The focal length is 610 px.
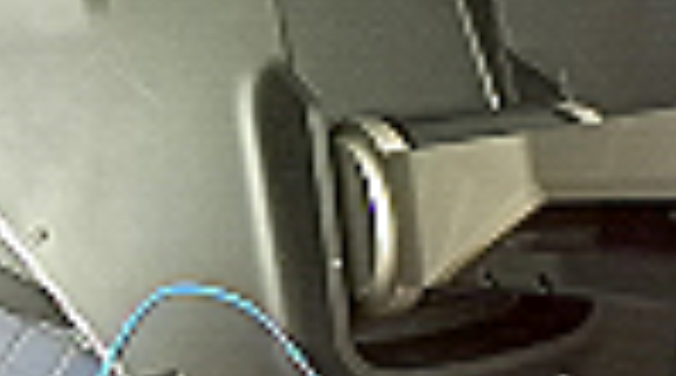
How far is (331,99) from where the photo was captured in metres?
0.502

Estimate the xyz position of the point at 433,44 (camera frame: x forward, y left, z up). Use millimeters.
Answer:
(548, -82, 126)

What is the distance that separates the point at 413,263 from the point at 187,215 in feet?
0.517

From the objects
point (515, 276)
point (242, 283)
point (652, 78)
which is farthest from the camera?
point (652, 78)

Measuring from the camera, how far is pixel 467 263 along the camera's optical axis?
1.108ft

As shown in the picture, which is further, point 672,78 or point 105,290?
point 672,78

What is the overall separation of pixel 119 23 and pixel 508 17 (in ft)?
1.079

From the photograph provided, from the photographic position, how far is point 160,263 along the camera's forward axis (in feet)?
1.316

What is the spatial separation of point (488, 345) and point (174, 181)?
0.258 m

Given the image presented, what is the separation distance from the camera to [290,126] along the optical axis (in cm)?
42.1

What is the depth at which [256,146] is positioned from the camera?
43.7 cm

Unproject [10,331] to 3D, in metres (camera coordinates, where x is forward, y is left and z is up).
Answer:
(0.600, 0.340, -0.150)

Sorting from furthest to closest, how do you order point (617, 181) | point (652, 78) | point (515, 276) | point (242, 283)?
point (652, 78) → point (242, 283) → point (515, 276) → point (617, 181)

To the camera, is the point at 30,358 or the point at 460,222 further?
the point at 30,358

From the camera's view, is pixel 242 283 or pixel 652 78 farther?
pixel 652 78

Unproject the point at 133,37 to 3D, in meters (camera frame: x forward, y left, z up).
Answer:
(0.417, 0.146, 0.107)

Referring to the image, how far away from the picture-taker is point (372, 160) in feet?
1.232

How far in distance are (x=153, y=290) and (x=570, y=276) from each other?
24.8 centimetres

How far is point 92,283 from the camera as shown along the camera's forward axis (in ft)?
1.259

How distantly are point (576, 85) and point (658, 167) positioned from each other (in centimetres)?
34.5

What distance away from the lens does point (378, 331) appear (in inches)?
18.80

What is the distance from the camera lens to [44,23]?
39.5cm

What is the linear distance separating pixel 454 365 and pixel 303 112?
0.201 metres
